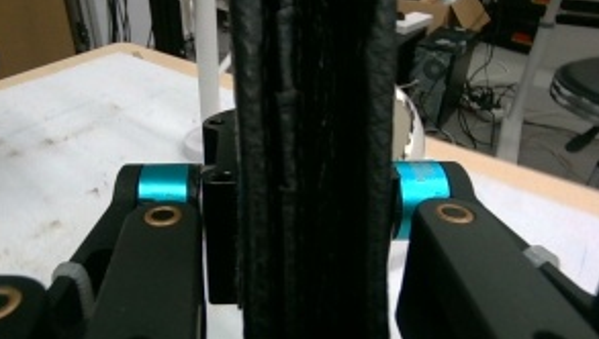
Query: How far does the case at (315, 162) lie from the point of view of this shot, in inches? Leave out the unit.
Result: 2.8
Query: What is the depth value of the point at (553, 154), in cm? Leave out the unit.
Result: 164.0
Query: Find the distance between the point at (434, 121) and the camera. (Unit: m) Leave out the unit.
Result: 1.744
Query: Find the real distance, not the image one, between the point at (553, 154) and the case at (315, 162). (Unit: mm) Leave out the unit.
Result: 1791
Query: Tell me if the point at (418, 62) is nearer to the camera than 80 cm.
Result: no
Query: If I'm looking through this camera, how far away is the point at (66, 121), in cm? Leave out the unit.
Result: 50.1
